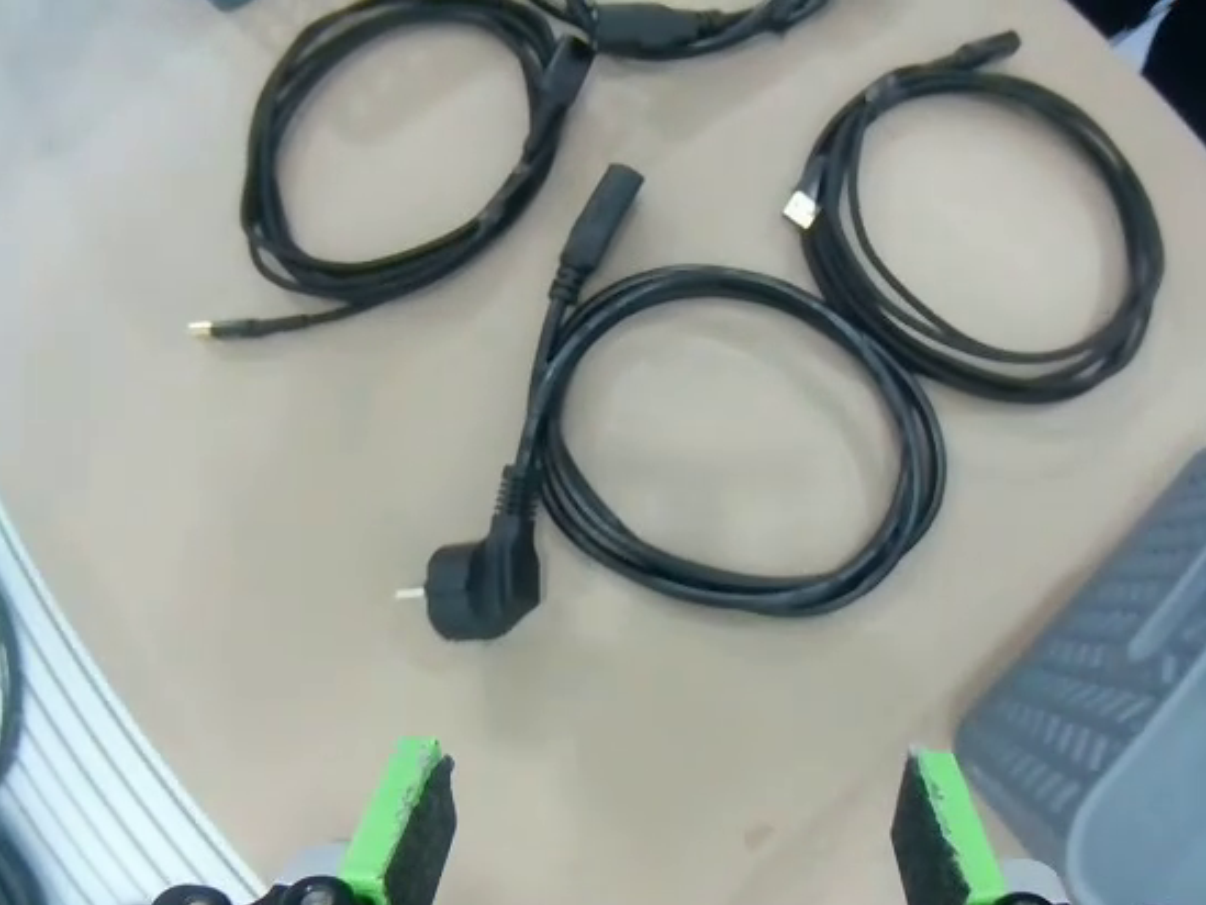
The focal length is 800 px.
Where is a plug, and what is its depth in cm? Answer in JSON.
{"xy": [484, 585], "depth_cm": 28.4}
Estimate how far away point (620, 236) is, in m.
0.316
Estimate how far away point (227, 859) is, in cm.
46.1
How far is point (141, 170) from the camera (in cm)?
32.1
